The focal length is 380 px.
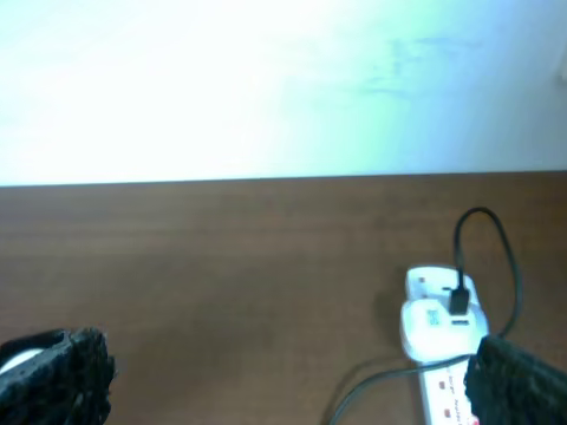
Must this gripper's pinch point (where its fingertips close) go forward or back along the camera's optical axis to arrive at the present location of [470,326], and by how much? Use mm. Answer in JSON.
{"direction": "forward", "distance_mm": 219}

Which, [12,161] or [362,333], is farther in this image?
[12,161]

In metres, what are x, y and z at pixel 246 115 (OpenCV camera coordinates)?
(-0.049, -0.129, 0.511)

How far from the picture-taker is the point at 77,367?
8.3 cm

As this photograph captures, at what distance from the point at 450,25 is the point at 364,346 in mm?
355

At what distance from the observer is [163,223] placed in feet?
1.76

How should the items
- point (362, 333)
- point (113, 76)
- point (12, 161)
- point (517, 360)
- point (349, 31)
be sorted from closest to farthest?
point (517, 360) → point (362, 333) → point (349, 31) → point (113, 76) → point (12, 161)

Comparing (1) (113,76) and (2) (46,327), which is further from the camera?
(1) (113,76)

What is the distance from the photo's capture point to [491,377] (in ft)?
0.28

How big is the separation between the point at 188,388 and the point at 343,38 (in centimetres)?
40.4

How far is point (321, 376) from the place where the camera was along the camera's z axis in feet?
1.18

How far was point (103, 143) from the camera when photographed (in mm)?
563

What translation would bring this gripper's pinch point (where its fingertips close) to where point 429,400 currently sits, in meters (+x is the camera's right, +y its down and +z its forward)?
(0.117, 0.120, 0.215)

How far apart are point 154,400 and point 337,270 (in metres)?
0.23

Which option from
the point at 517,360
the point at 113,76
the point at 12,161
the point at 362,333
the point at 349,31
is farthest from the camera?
the point at 12,161

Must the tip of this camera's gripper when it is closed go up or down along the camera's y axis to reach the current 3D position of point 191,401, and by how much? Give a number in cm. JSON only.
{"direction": "down", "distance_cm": 14.0}

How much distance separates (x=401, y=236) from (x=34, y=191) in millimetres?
568

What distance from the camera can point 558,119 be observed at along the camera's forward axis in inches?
18.74

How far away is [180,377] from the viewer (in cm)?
37.3

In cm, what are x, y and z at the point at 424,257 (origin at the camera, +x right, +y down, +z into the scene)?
(16.6, 5.3, 44.5)

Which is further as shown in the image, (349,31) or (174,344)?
(349,31)

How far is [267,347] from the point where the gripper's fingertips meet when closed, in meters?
0.31

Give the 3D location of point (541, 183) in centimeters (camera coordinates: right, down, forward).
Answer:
(35.6, -4.0, 51.4)

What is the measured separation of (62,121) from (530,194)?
0.65 m

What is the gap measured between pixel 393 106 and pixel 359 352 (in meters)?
0.30

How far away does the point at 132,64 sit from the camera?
1.564ft

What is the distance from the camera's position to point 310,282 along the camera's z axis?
437 millimetres
